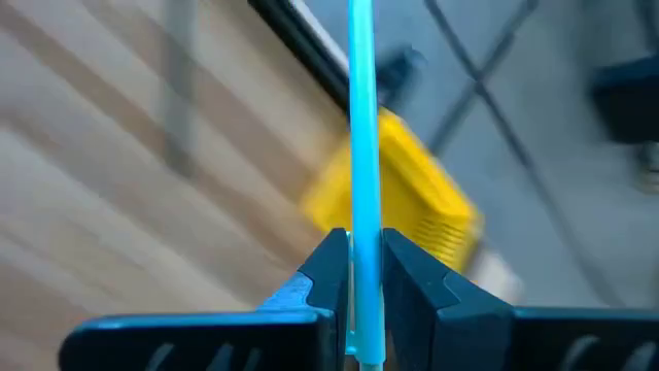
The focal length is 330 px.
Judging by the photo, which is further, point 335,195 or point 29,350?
point 335,195

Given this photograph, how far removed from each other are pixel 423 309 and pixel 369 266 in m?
0.034

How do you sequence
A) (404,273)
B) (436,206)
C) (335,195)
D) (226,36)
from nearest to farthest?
(404,273), (226,36), (335,195), (436,206)

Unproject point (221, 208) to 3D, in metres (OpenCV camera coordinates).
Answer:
(-0.089, 0.018, 0.262)

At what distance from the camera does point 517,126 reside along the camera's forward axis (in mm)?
1630

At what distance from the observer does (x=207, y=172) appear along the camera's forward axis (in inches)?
10.09

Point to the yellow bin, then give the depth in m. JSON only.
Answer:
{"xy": [396, 196], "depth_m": 0.352}

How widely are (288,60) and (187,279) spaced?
7.83 inches

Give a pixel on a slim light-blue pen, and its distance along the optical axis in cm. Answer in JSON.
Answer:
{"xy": [361, 155], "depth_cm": 10.7}

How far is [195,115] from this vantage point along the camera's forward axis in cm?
25.2

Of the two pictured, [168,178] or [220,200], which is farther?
[220,200]

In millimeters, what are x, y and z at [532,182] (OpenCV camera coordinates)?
(1010, -16, 1701)

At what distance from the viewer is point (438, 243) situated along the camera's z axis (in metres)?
0.359

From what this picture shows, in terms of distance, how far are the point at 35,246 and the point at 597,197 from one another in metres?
2.729

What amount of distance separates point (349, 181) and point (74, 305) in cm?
22.9

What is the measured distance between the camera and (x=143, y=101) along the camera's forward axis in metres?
0.233

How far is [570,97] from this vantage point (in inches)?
77.32

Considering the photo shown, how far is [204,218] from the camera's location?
0.254 m

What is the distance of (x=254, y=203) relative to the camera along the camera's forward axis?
0.276 metres
